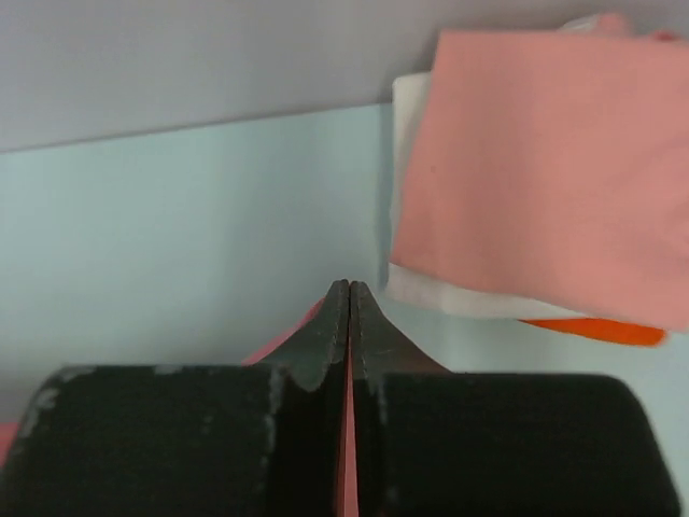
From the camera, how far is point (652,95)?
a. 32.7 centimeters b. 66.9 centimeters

a

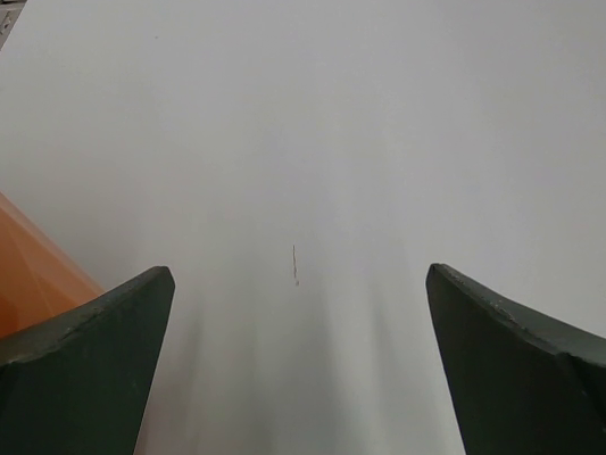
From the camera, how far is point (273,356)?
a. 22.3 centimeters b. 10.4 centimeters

a

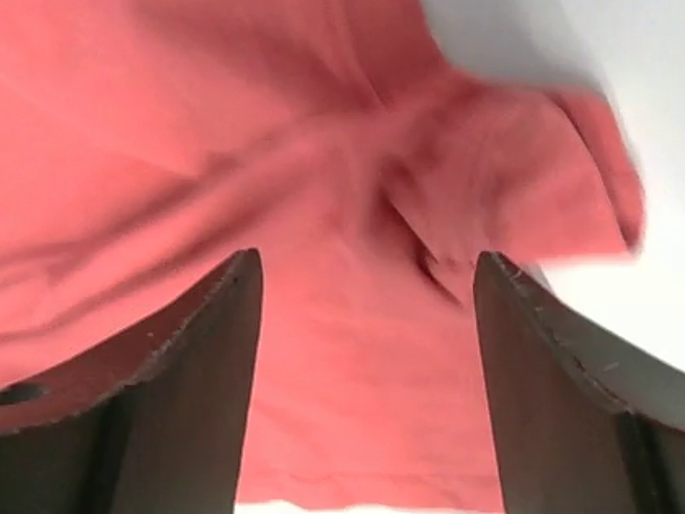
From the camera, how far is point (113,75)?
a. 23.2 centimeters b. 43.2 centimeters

a

